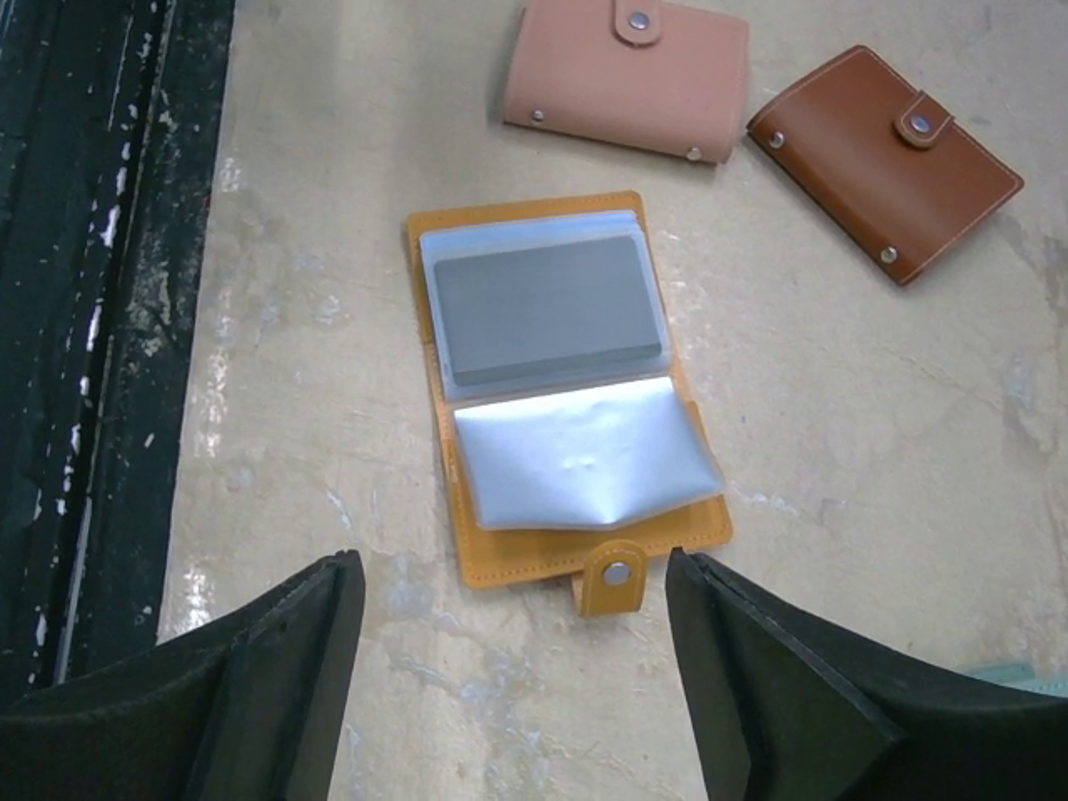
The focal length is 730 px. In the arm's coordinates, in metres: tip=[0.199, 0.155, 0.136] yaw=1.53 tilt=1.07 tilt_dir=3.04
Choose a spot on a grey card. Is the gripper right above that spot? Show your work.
Grey card: at (544, 306)
Spot straight below the gripper: (478, 620)
Gap right in the picture ≈ 0.024 m
Gap up in the picture ≈ 0.122 m
Picture right, in the arm's axes = (cos(yaw), sin(yaw)) = (cos(1.53), sin(1.53)) = (0.041, 0.999)
Picture up, in the arm's axes = (-sin(yaw), cos(yaw)) = (-0.999, 0.041)
Move = gap right · picture right + gap up · picture up = 0.024 · (0.041, 0.999) + 0.122 · (-0.999, 0.041) = (-0.121, 0.029) m
Goal = tip + move = (0.199, 0.155) + (-0.121, 0.029) = (0.078, 0.184) m
Length of the move = √((-0.121)² + 0.029²) = 0.124 m
Lined up (within 0.02 m)? 0.124 ≥ 0.02, so no
